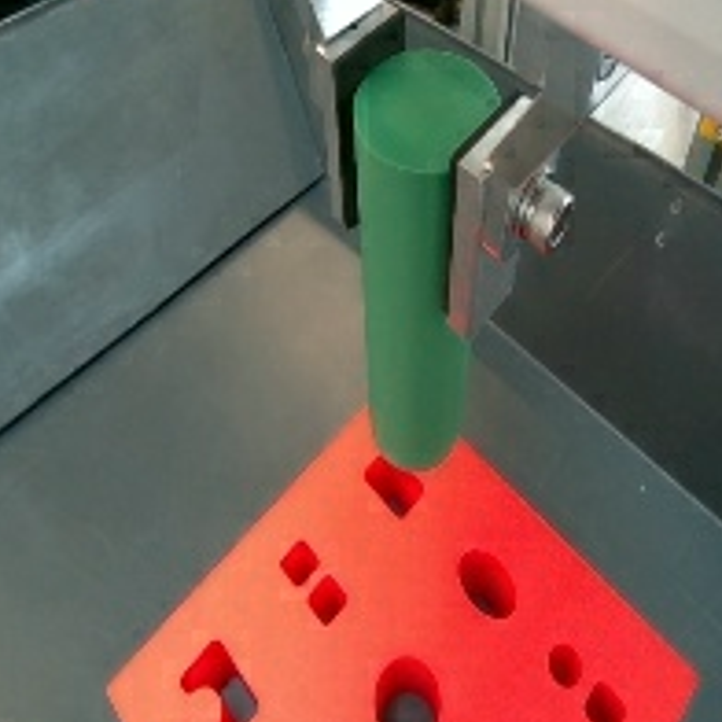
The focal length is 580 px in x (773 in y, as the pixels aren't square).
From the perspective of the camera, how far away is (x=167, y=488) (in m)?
0.435

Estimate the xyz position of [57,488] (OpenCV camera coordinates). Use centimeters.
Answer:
(-22.7, 7.2, 43.9)

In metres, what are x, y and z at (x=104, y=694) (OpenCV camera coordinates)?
(-0.160, 0.157, 0.363)

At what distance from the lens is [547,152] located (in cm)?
10.6

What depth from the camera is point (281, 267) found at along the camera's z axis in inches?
21.45

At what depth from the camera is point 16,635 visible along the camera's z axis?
385mm

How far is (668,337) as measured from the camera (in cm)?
36.6

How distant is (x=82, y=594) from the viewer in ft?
1.301

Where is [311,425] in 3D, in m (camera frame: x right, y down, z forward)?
(-0.039, 0.038, 0.455)

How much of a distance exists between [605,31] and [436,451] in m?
0.116

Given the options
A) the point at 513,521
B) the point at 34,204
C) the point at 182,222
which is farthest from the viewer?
the point at 182,222

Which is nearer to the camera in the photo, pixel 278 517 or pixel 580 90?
pixel 580 90

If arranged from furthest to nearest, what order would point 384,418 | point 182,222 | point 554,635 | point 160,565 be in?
point 182,222 → point 160,565 → point 554,635 → point 384,418

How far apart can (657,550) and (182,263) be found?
0.430 meters

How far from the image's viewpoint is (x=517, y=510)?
1.157 ft

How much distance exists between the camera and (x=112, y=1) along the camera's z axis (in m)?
0.514

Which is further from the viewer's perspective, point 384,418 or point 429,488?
point 429,488

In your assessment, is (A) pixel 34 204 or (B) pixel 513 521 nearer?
(B) pixel 513 521

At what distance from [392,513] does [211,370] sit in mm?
206

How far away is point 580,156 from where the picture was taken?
359 mm

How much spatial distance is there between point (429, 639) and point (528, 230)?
0.249 m

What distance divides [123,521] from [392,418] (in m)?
0.321

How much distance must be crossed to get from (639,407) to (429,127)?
354mm
